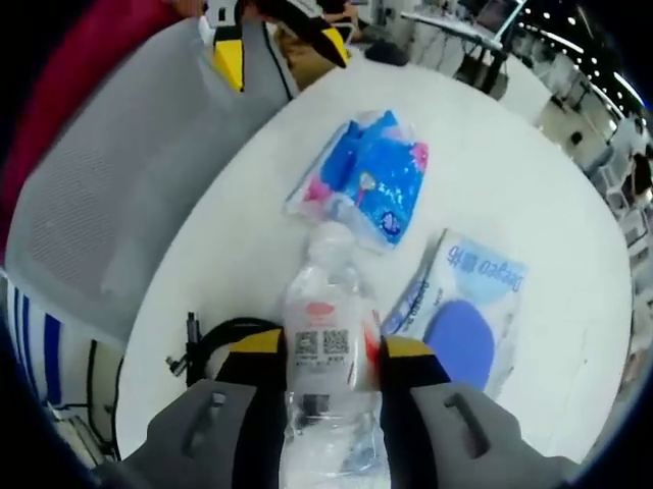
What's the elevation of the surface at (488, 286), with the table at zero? Its height is 1.5 cm.
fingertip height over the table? The tips are 3.0 cm up.
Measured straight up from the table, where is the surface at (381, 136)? Its height is 3.2 cm.
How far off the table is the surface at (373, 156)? It's 3.1 cm up.
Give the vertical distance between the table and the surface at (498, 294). Its height is 1.5 cm.
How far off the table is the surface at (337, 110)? It's 0.0 cm up.
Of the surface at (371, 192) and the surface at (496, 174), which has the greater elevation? The surface at (371, 192) is higher.
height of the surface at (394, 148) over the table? Its height is 2.5 cm.
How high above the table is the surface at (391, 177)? Its height is 2.2 cm.
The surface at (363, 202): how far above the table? Its height is 2.7 cm.
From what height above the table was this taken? It's 16.9 cm up.
